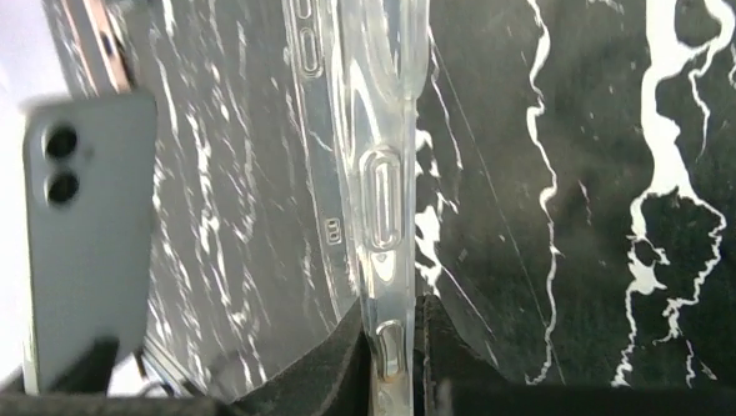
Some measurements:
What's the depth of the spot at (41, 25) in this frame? 67.2 centimeters
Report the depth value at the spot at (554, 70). 14.6 centimeters
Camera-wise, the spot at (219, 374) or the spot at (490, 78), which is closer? The spot at (490, 78)
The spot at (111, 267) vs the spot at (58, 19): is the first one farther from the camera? No
